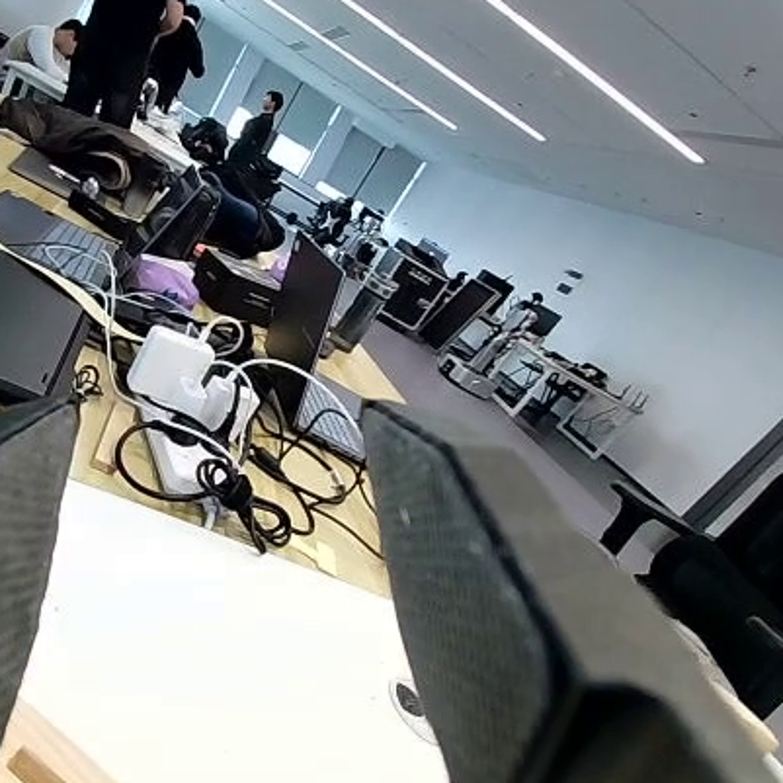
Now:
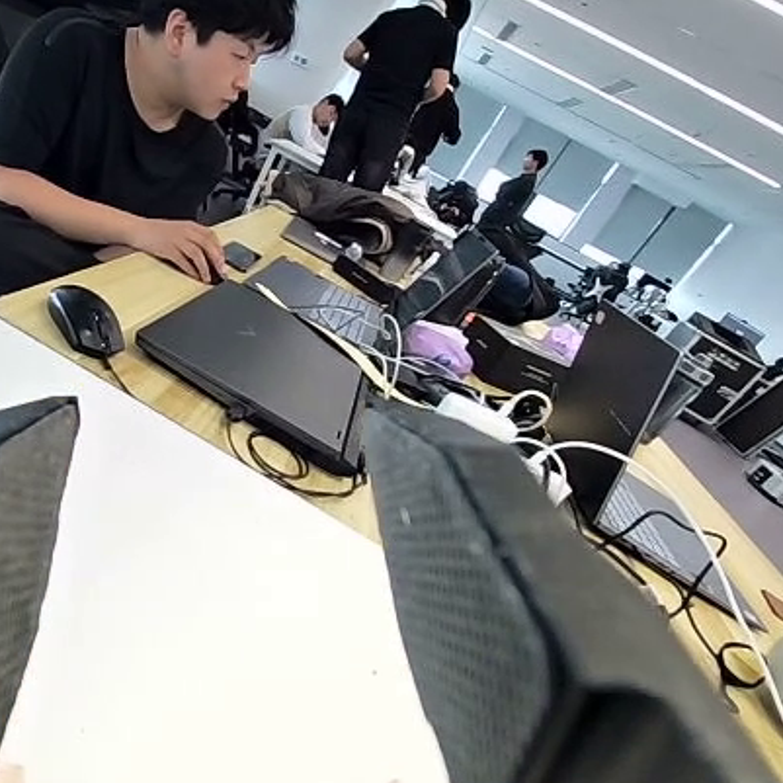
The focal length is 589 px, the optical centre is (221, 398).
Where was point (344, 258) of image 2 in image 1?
[79, 194]
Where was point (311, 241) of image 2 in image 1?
[44, 174]
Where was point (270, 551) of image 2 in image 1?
out of view
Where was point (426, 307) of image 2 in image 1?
[149, 241]
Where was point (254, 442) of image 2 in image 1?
out of view
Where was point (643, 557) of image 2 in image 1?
[330, 448]
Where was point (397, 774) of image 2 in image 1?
[73, 699]
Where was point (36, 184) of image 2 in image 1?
out of view
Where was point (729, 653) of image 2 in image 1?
hidden
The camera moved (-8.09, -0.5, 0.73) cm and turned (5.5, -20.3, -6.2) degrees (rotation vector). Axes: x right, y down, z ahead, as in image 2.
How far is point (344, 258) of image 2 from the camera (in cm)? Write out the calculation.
Same point in image 1: (79, 194)
Lens distortion: small
Corrected for the turn = (79, 194) rotated by (-5.5, 20.3, 6.2) degrees = (310, 256)
Shift in x = 310 - 344 = -34 px
Pixels from centre = 310 - 221 = 89 px
Depth = (focal length * move right - pixels from centre * move ahead) / shift = (589 * (-8.09) - 89 * 0.73) / (-34) = (-4765.01 - 64.97) / (-34) = -4829.98 / (-34) = 142.1 cm
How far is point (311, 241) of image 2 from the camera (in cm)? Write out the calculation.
Same point in image 1: (44, 174)
Lens distortion: small
Corrected for the turn = (44, 174) rotated by (-5.5, 20.3, 6.2) degrees = (280, 238)
Shift in x = 280 - 311 = -31 px
Pixels from centre = 280 - 221 = 59 px
Depth = (focal length * move right - pixels from centre * move ahead) / shift = (589 * (-8.09) - 59 * 0.73) / (-31) = (-4765.01 - 43.07) / (-31) = -4808.08 / (-31) = 155.1 cm
